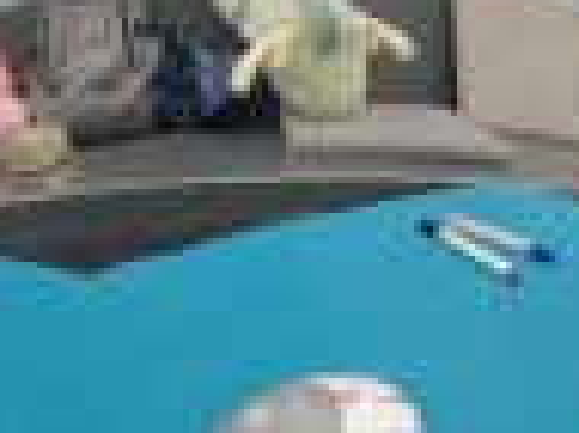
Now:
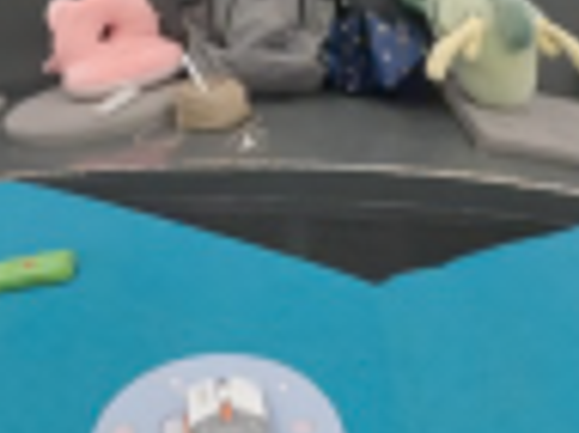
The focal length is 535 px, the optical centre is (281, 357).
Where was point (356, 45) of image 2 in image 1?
[183, 79]
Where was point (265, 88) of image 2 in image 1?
[94, 131]
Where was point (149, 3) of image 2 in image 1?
[3, 64]
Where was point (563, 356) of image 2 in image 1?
[265, 313]
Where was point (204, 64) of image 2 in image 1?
[38, 114]
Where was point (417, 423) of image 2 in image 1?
[47, 384]
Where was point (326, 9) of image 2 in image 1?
[153, 48]
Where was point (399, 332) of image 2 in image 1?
[81, 309]
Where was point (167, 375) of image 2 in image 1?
out of view
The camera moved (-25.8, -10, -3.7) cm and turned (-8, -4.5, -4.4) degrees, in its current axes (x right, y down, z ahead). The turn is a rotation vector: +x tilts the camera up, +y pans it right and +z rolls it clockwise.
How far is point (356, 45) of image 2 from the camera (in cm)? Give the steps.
Same point in image 1: (183, 79)
Lens distortion: too large to triangulate
Estimated depth: about 105.2 cm
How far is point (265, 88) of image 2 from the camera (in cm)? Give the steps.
Same point in image 1: (94, 131)
Lens distortion: too large to triangulate
Estimated depth: about 107.5 cm
